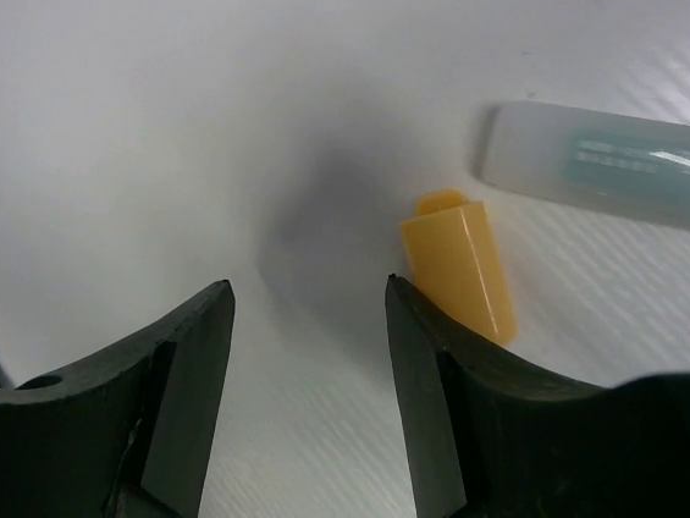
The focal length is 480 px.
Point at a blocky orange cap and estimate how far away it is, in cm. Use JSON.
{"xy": [461, 268], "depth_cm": 12.5}
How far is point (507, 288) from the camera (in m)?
0.134
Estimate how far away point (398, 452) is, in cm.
15.7
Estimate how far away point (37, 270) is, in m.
0.202
